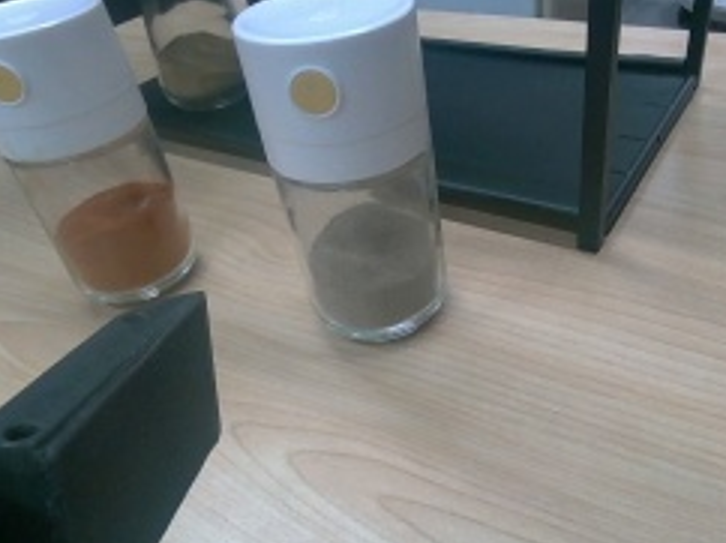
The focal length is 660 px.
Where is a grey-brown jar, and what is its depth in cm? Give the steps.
Position in the image: (352, 157)
Edge pixels: (273, 178), (431, 143)
Span in the image = √((431 - 273)² + (178 - 143)²) = 162 px
Actual span ≈ 5.7 cm
Distance = focal length × actual span / span in the image = 660 × 5.7 / 162 = 23.2 cm
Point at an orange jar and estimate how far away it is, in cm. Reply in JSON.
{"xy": [88, 157], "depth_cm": 26.0}
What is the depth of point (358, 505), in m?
0.22
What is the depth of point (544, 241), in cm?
32.1
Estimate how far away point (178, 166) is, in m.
0.43
